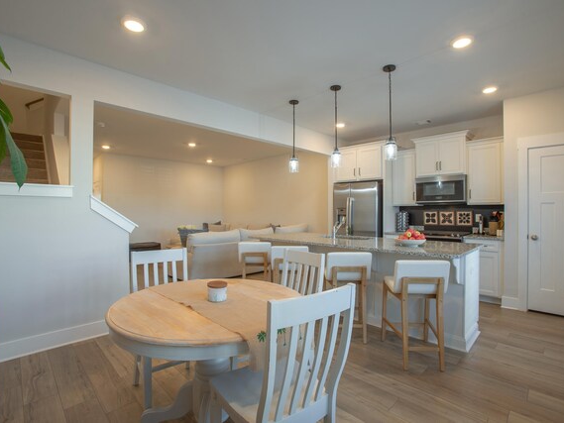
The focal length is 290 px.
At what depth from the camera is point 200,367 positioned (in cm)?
159

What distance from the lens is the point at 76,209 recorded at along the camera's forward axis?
2.78 m

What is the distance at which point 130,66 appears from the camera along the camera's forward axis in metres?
2.93

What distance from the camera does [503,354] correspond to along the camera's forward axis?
244 cm

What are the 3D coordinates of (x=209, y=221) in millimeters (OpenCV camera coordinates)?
(-2157, 300, 8905)

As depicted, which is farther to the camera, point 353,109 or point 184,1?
point 353,109

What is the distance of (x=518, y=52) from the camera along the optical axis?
2539 mm

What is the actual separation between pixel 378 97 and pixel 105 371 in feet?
12.7

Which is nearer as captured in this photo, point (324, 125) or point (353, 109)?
point (353, 109)

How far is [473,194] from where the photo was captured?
4.11 metres

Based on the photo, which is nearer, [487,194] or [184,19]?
[184,19]

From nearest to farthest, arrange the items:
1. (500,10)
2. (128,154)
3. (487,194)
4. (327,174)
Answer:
(500,10) → (487,194) → (327,174) → (128,154)

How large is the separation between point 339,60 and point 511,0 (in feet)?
4.27

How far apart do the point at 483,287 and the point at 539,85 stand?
8.23 feet

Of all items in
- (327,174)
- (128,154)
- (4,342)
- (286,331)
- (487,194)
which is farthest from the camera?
(128,154)

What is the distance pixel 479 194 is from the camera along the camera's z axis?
4.05 m

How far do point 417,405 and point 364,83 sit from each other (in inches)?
117

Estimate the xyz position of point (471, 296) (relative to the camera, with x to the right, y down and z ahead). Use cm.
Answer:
(175, 79, 266)

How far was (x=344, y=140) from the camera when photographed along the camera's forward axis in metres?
5.72

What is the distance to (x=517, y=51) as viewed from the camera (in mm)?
2524

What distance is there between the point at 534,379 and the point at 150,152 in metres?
7.44

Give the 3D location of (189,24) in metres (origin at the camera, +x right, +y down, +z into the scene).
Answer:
(-0.70, -1.44, 2.28)

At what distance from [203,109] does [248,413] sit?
10.9ft
